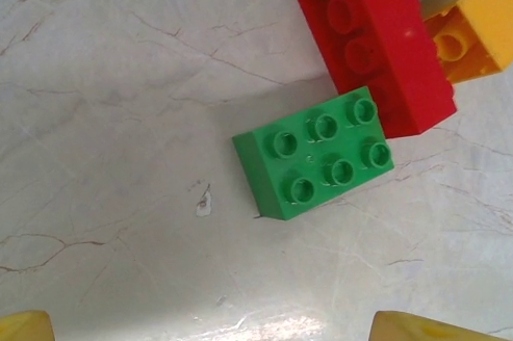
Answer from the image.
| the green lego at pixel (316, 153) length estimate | 5 centimetres |
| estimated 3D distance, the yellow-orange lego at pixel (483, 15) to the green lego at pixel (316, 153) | 8 centimetres |
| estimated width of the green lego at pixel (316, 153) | 3 centimetres |
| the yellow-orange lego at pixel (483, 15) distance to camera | 14 centimetres |
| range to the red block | 13 centimetres |
